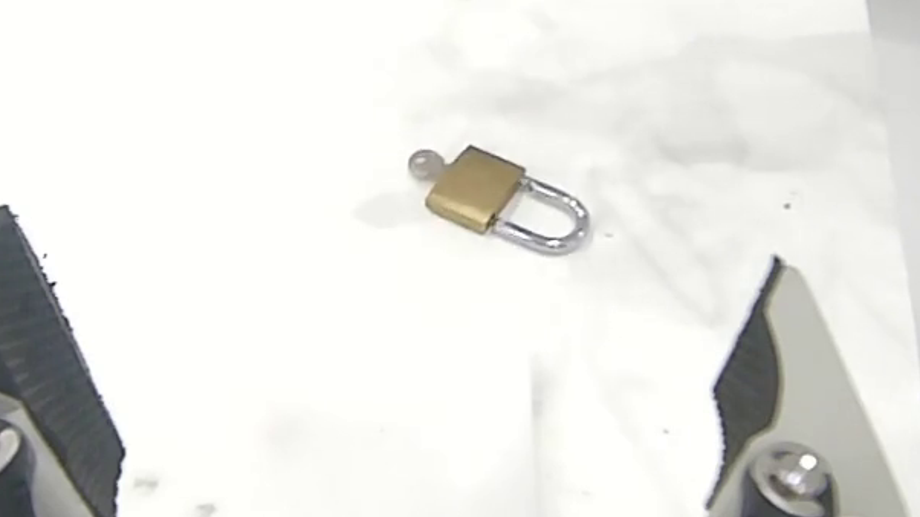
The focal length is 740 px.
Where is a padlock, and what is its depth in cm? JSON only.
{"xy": [474, 187], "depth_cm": 35.5}
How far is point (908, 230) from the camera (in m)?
1.212
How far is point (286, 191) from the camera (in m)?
0.365
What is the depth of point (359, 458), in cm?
27.8
